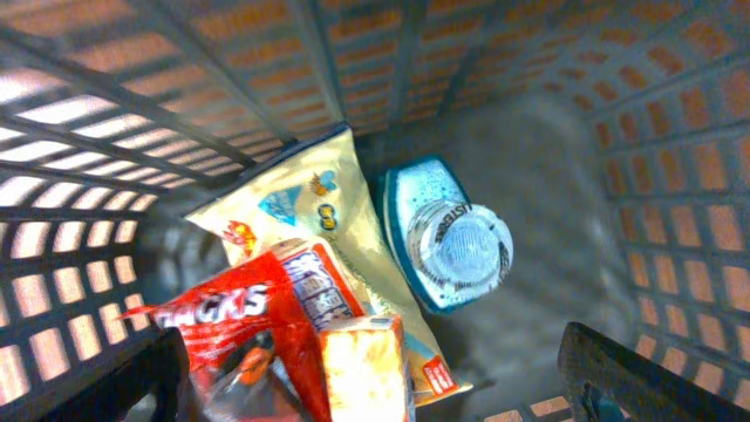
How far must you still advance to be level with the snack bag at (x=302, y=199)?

Around 15.2 cm.

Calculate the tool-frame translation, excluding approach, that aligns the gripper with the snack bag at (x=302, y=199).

4.7 cm to the left / 2.9 cm down.

